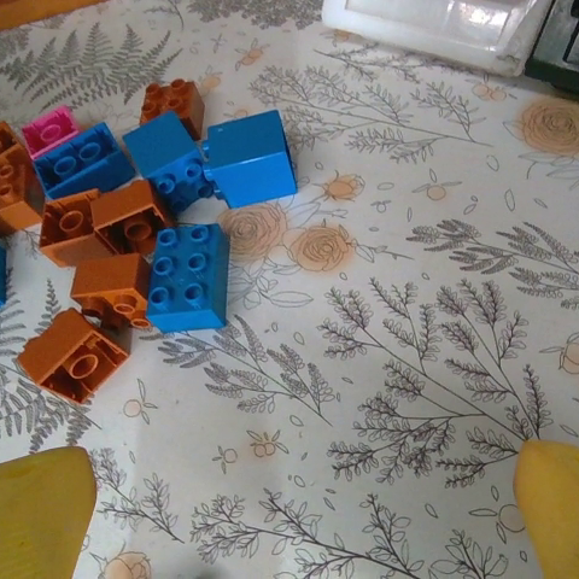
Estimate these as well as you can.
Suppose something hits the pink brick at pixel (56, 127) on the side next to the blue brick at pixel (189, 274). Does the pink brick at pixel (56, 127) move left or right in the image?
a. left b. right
a

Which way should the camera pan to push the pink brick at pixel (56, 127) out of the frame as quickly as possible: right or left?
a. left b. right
b

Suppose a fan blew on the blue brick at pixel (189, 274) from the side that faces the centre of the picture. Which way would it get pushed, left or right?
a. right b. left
b

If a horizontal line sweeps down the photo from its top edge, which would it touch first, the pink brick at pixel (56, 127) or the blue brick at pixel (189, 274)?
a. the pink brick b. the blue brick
a

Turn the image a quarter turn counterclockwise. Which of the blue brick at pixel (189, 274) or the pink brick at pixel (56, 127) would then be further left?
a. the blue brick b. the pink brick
b

